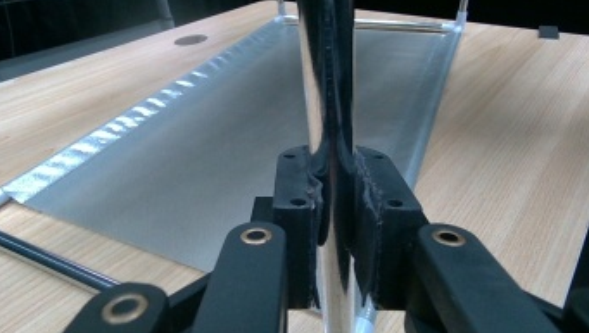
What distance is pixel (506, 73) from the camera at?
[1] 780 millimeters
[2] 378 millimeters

[2]

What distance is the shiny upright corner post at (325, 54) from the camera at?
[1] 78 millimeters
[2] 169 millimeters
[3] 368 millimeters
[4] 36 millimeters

[1]

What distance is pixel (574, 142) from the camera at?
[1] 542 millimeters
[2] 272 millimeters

[2]

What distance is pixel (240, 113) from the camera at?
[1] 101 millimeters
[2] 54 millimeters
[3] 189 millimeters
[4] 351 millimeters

[4]

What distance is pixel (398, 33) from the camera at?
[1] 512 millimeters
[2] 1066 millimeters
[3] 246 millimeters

[1]

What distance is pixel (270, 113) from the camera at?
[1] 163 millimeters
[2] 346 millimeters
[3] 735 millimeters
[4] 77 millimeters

[2]

